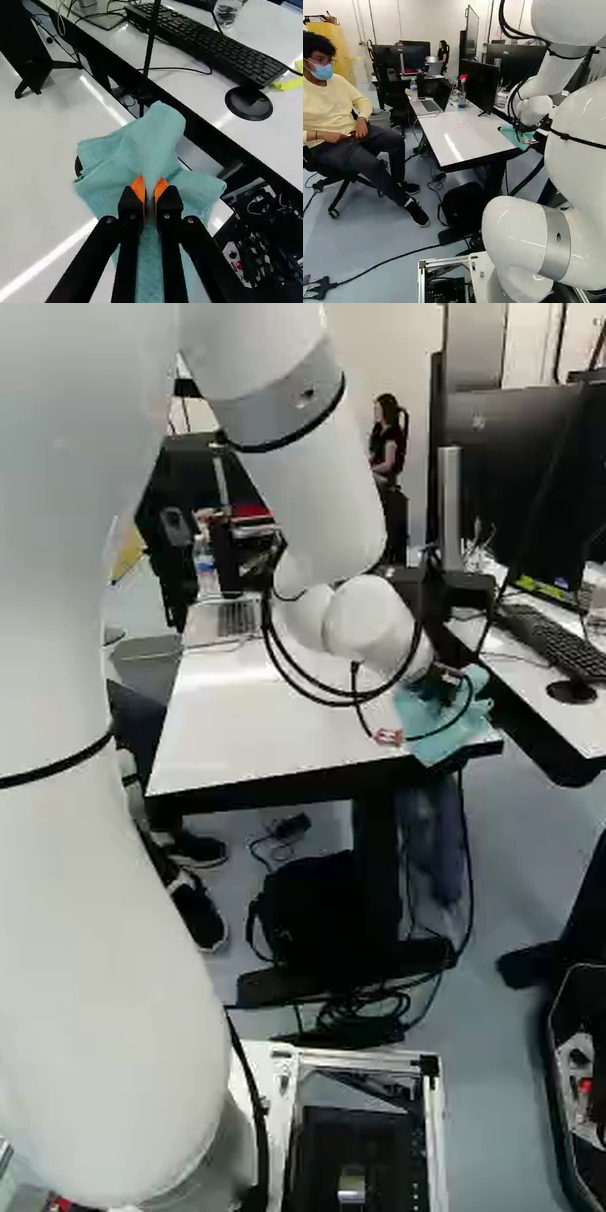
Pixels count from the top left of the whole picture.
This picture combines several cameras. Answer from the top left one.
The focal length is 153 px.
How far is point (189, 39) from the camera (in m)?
0.343
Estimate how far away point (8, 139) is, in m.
0.267
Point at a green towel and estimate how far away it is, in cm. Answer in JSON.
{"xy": [158, 140], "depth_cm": 17.5}
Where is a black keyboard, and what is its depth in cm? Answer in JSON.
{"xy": [206, 43], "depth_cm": 34.0}
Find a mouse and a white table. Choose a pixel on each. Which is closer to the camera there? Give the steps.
Mouse: pixel (249, 103), depth ≈ 29.3 cm
White table: pixel (9, 156), depth ≈ 25.2 cm
Compare the depths: 25.2 < 29.3
Answer: white table
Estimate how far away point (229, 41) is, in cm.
35.6
